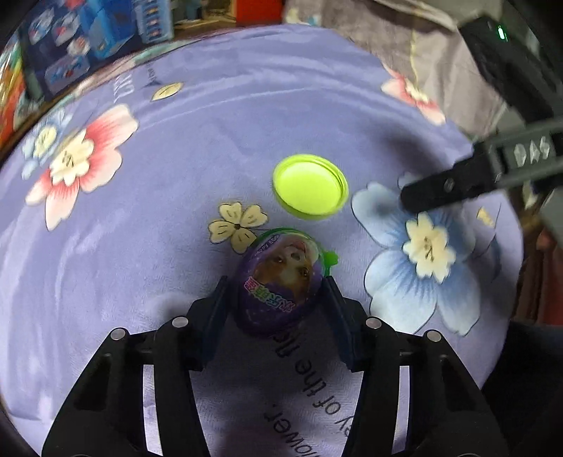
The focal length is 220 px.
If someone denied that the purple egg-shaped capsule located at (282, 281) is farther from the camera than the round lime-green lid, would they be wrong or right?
Right.

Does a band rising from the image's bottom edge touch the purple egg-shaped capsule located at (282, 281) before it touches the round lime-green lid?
Yes.

